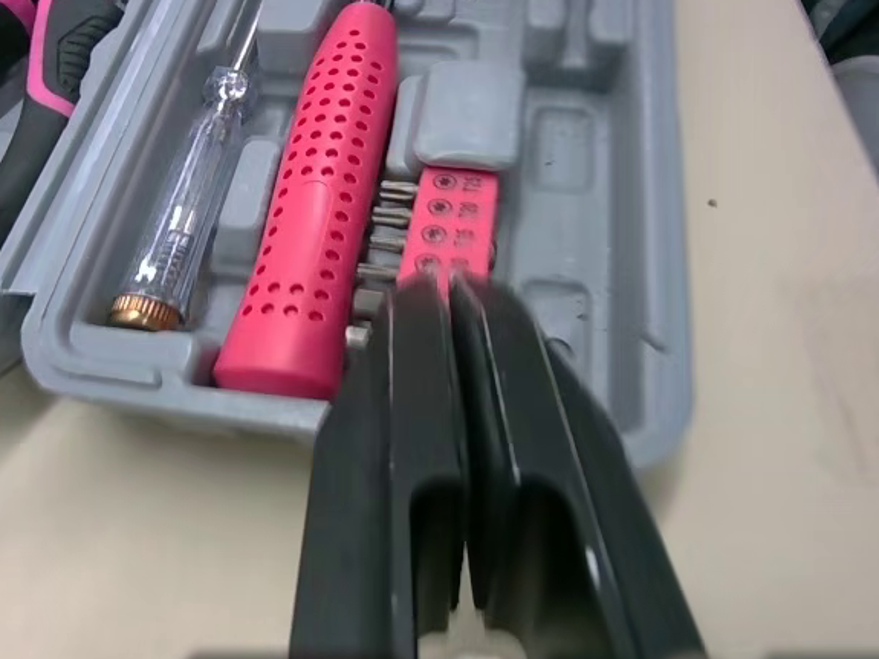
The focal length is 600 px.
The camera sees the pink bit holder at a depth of 11 centimetres.
